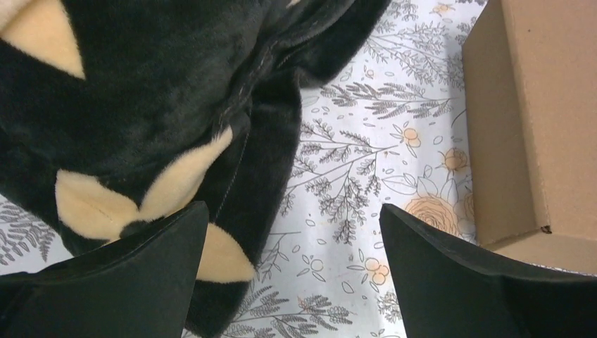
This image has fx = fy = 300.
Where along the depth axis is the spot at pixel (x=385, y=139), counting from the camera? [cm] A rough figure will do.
24

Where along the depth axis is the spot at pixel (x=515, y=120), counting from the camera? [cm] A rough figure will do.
18

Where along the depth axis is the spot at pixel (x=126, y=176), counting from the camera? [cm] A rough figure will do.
19

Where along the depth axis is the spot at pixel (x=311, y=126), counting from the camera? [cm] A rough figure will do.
25

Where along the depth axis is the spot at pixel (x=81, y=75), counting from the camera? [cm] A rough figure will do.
16

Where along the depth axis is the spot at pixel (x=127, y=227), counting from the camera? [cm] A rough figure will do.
20

